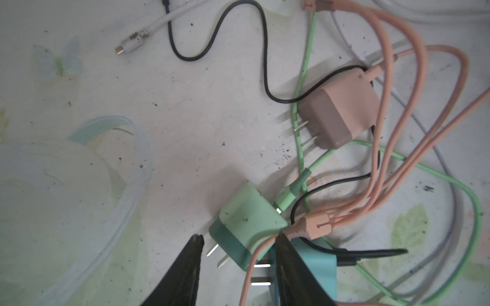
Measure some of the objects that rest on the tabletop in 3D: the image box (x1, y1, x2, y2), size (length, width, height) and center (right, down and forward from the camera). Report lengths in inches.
- pink charger: [298, 68, 380, 149], [1.9, 1.6, 1.0], [2.8, -1.2, 5.3] in

